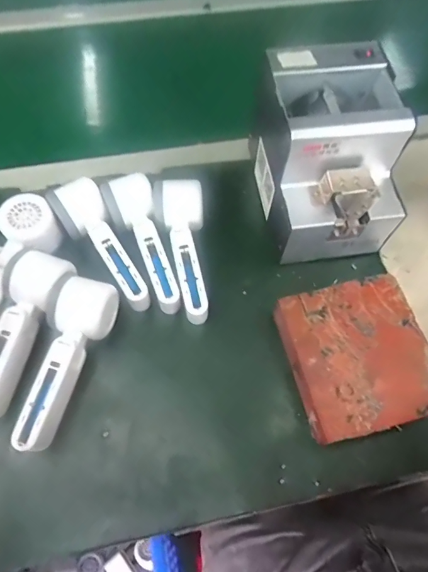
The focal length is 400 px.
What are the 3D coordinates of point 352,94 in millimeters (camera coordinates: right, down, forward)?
(149, -205, 429)

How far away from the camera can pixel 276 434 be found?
385mm

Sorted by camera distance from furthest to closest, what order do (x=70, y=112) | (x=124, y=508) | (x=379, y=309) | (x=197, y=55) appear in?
(x=70, y=112) > (x=197, y=55) > (x=379, y=309) > (x=124, y=508)

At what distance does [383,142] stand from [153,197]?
24.3cm

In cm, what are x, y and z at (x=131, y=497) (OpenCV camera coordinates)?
(-7.4, 19.0, 35.7)

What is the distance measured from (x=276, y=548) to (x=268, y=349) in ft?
0.812

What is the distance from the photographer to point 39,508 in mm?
351

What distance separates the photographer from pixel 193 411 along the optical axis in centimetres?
39.1

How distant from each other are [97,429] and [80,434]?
0.052 ft

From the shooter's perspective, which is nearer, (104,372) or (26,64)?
(104,372)

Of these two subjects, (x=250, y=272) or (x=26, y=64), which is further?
(x=26, y=64)

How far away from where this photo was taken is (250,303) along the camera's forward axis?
0.442m

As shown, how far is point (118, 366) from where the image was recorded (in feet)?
1.330

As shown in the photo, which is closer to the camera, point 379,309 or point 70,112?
point 379,309

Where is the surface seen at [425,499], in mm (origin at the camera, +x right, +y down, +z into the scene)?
(266, 270, 495)

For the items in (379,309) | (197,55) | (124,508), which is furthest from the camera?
(197,55)

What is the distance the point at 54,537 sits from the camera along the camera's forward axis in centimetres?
34.0

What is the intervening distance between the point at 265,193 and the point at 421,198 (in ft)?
0.704

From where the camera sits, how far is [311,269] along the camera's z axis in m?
0.465

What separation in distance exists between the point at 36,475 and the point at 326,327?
303mm

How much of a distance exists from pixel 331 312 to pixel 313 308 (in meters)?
0.018

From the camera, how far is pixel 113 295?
16.15 inches

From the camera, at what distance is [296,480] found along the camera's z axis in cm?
36.7
